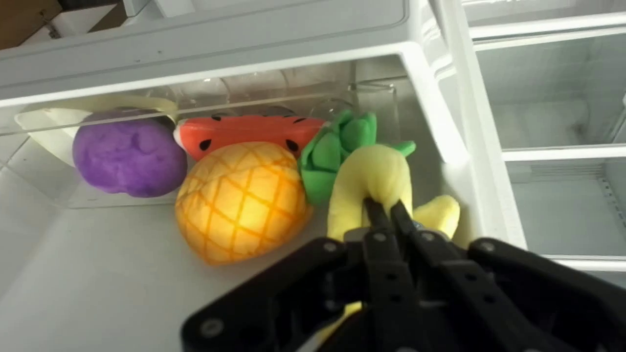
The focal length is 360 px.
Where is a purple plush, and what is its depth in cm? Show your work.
Position in the image: (129, 155)
Edge pixels: (126, 121), (133, 196)
Size in the image = √((133 - 126)² + (196 - 121)²) = 75 px
Physical size ≈ 6.1 cm
Distance from the camera = focal length · physical size / size in the image = 360 · 6.1 / 75 = 29.3 cm
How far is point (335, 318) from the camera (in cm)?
12.2
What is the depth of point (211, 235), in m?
0.232
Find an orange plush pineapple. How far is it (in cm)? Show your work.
Position in the image: (242, 207)
Edge pixels: (177, 221), (300, 182)
Size in the image = √((300 - 177)² + (221 - 182)²) = 129 px
Physical size ≈ 8.7 cm
Distance from the camera = focal length · physical size / size in the image = 360 · 8.7 / 129 = 24.3 cm
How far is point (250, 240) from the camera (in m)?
0.233
